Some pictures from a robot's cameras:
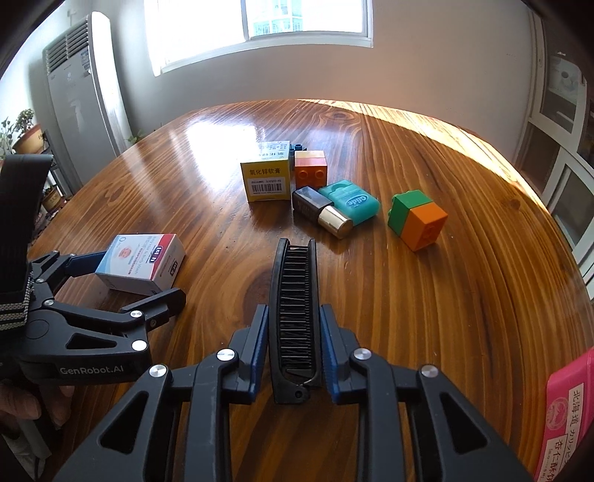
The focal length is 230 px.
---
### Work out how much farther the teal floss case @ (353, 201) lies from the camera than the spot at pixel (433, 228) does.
About 33 mm further away.

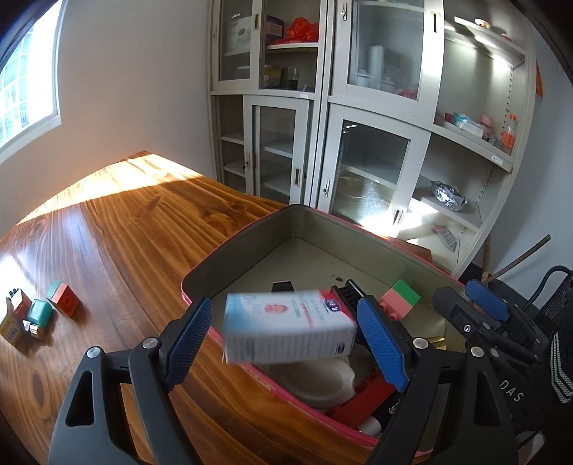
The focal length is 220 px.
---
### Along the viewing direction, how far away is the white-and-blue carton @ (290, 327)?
Estimated at 89 mm.

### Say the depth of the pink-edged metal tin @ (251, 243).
Around 238 mm.

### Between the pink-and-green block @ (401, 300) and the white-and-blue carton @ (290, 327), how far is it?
Somewhere around 154 mm.

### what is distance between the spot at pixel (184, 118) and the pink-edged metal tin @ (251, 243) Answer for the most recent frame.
That's roughly 1322 mm.

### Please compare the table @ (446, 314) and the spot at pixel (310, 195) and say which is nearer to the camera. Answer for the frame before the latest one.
It looks like the table @ (446, 314) is nearer.

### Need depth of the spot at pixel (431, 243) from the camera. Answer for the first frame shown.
I'd estimate 172 mm.

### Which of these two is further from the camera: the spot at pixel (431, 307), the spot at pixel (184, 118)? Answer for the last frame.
Farther: the spot at pixel (184, 118)

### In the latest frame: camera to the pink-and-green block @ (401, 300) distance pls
Somewhere near 190 mm.

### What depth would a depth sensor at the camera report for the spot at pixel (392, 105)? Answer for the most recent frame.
629 mm, roughly.

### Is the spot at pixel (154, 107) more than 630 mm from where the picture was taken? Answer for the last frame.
yep

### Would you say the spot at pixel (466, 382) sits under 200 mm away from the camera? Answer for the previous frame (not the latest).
yep

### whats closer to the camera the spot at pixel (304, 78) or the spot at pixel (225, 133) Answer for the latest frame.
I'd say the spot at pixel (304, 78).

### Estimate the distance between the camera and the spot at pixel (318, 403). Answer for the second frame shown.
It's roughly 118 mm from the lens.

